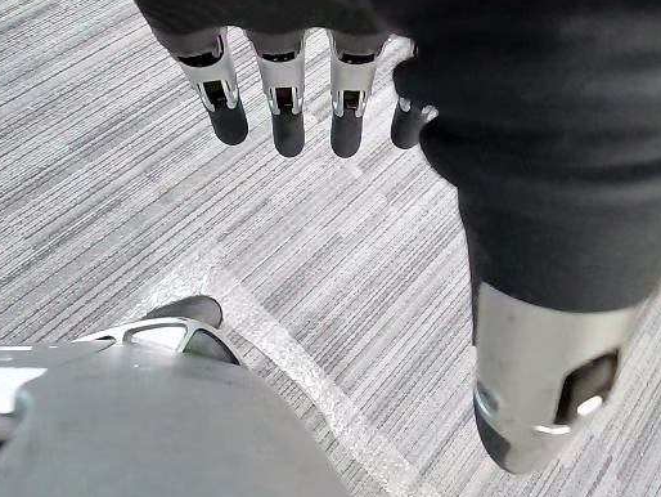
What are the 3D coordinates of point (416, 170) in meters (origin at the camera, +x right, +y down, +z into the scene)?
(0.146, -0.134, 0.665)

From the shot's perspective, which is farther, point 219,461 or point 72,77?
point 72,77

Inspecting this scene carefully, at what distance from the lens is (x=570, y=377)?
0.225 ft

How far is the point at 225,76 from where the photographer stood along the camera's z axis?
0.468 ft

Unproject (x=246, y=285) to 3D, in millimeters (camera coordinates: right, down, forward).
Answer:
(-119, 51, 545)

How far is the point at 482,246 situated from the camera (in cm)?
6.3

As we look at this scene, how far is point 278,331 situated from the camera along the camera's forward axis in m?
0.548

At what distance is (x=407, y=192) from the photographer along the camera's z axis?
0.651 m

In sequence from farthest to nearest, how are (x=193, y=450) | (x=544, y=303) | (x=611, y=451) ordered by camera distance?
(x=611, y=451)
(x=193, y=450)
(x=544, y=303)

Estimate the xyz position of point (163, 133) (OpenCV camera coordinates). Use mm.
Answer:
(-238, -165, 550)

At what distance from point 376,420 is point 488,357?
21.70 inches

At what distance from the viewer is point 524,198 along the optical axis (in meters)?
0.052

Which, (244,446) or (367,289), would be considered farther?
(367,289)

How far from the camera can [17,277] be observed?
47.2 cm

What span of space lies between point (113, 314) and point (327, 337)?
286 millimetres

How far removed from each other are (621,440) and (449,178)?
2.965 feet

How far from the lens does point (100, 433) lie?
14.2 cm

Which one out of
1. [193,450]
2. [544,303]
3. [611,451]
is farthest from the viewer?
[611,451]

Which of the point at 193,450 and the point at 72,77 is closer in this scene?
the point at 193,450

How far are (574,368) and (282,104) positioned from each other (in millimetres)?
160

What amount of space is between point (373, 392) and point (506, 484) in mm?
274

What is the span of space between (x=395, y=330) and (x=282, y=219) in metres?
0.244

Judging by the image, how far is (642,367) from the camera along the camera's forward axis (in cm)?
76.1
